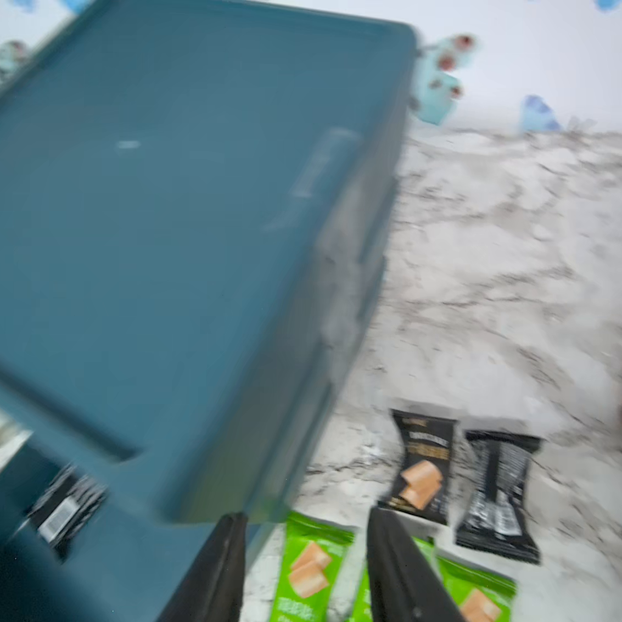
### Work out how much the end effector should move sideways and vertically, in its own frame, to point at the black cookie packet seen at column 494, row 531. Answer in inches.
Right by 5.4 inches and down by 5.8 inches.

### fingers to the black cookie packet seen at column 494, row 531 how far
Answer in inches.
9.0 inches.

